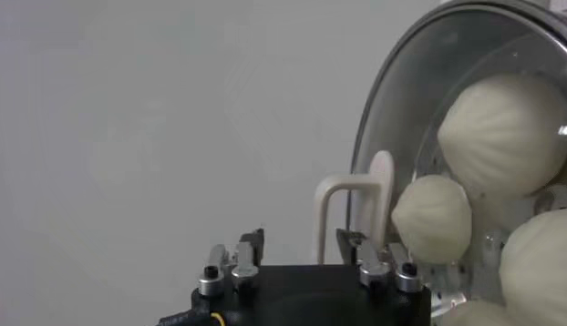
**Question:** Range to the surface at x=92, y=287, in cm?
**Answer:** 49.9 centimeters.

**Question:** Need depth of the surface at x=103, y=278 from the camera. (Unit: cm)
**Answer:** Maybe 49.9 centimeters.

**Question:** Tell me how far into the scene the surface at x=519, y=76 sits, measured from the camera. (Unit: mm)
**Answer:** It's 188 millimeters away.

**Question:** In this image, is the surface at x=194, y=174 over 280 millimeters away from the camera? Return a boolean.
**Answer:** True

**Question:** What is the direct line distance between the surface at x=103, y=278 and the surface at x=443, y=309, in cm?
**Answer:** Roughly 50.9 centimeters in a straight line.

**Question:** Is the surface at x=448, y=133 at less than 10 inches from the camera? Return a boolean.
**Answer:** True

